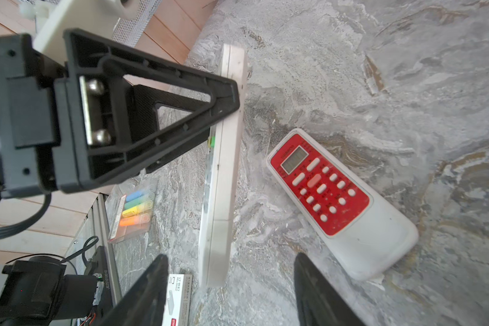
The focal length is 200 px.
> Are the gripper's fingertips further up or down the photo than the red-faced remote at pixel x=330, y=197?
down
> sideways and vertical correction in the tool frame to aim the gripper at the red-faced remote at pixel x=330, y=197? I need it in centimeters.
8.6 centimetres to the right, 2.3 centimetres down
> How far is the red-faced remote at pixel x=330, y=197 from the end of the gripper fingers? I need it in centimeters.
around 11.5 centimetres
